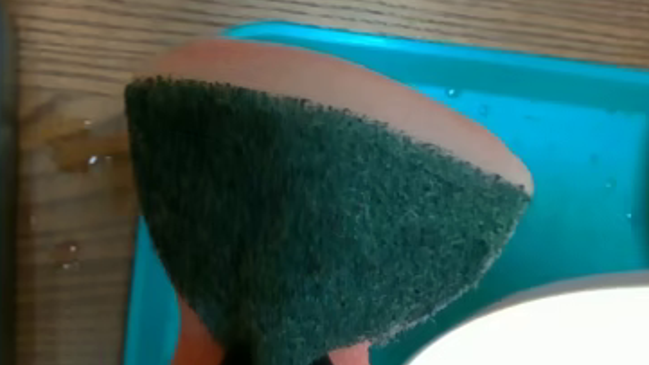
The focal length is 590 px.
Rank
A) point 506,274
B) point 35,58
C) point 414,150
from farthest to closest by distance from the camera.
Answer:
point 506,274 → point 35,58 → point 414,150

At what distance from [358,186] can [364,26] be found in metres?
0.192

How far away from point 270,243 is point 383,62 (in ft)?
0.595

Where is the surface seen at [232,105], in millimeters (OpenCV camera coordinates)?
(-11, -9, 68)

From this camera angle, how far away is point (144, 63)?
0.767 feet

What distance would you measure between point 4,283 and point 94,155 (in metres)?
0.063

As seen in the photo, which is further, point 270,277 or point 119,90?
point 119,90

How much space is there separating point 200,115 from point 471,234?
0.122 ft

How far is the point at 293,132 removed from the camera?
68mm

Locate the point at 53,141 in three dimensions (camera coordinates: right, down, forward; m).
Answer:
(-0.111, -0.017, 0.229)

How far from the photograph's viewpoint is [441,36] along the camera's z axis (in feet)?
0.840

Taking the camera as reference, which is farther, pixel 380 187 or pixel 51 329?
pixel 51 329

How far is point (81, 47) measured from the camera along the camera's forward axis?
228 mm

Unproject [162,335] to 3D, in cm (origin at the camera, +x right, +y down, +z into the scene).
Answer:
(-6.7, 6.3, 23.7)

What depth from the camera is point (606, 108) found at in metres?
0.269

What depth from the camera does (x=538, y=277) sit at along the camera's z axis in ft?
0.888

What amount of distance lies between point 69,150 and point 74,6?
0.059m

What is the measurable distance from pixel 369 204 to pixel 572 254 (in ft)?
0.753

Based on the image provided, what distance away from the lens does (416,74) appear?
24.8 cm

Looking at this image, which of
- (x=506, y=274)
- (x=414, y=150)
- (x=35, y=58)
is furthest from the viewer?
(x=506, y=274)

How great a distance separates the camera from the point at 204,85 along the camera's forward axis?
0.068 metres

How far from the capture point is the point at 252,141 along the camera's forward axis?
2.69 inches

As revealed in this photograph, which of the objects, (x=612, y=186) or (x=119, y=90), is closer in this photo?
(x=119, y=90)
